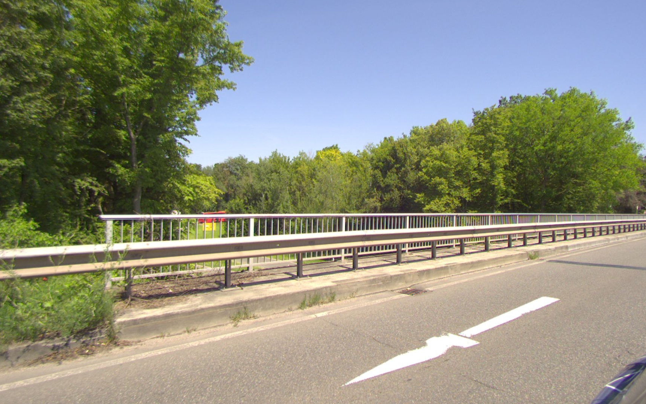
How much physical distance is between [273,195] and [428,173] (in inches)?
1173

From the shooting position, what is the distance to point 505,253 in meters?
9.94

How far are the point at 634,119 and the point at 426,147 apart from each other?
81.4 feet

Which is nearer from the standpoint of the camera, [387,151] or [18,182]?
[18,182]

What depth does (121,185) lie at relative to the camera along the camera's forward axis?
14.8m

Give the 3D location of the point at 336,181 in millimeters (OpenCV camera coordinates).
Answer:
(1685, -2557, 48164)

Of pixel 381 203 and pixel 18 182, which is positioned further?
pixel 381 203

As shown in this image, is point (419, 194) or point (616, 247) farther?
point (419, 194)

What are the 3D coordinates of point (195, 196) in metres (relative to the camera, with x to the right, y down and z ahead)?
(-5.82, -0.23, 16.95)

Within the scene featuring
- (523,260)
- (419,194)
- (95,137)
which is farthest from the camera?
(419,194)

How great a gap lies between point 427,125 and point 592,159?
20.9 meters

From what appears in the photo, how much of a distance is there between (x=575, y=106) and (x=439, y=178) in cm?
1639

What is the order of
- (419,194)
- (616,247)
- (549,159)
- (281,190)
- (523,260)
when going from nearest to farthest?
1. (523,260)
2. (616,247)
3. (419,194)
4. (549,159)
5. (281,190)

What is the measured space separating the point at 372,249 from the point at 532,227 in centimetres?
651

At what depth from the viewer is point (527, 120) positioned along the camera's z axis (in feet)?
126

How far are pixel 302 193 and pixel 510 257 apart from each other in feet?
185

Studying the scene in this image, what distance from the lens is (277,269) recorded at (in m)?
39.9

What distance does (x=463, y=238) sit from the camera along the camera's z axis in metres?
9.77

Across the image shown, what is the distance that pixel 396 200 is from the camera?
134ft

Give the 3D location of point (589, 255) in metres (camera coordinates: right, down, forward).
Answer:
(8.03, 1.57, 11.40)

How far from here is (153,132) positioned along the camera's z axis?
1357 centimetres

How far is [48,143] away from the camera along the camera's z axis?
1095cm

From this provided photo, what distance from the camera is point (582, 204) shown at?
40.2 meters
